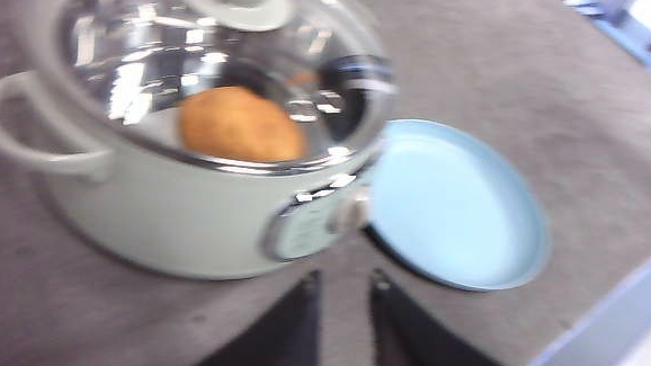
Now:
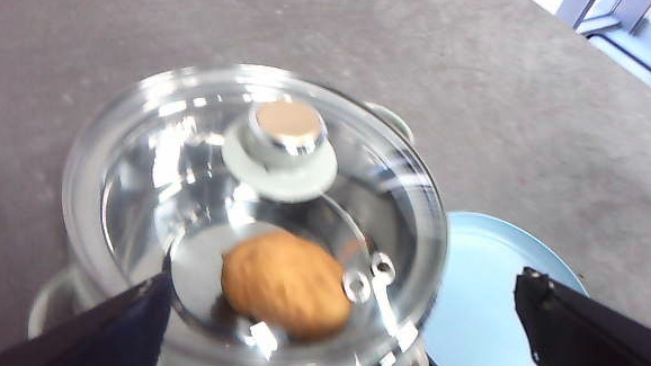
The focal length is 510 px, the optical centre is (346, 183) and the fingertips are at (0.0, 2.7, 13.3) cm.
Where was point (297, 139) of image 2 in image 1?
out of view
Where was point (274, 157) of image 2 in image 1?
out of view
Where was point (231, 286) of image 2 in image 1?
[184, 128]
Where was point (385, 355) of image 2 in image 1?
[329, 183]
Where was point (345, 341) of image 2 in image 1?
[289, 162]
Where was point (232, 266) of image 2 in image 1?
[187, 110]
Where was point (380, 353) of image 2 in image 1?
[323, 180]
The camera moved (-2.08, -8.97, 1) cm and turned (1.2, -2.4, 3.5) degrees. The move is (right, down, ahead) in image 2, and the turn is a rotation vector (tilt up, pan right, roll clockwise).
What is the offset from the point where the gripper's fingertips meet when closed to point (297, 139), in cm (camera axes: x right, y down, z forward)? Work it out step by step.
Same point in image 1: out of view, so can't triangulate
Depth by eye: about 28.8 cm
Right of the camera = (x - centre x) * depth / focal length = (297 - 346) * 28.8 / 510 = -2.8 cm
Down from the camera = (y - centre y) * depth / focal length = (139 - 183) * 28.8 / 510 = -2.5 cm
Offset = (right, down, depth) - fingertips = (-2.8, -2.5, 28.8) - (0.0, 2.7, 13.3) = (-2.8, -5.2, 15.5) cm
Between the fingers? no
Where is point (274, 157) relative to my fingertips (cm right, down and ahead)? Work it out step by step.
Same point in image 1: out of view, so can't triangulate
Depth by eye: about 29.0 cm
Right of the camera = (x - centre x) * depth / focal length = (274 - 346) * 29.0 / 510 = -4.1 cm
Down from the camera = (y - centre y) * depth / focal length = (157 - 183) * 29.0 / 510 = -1.5 cm
Offset = (right, down, depth) - fingertips = (-4.1, -1.5, 29.0) - (0.0, 2.7, 13.3) = (-4.1, -4.2, 15.7) cm
Between the fingers? no
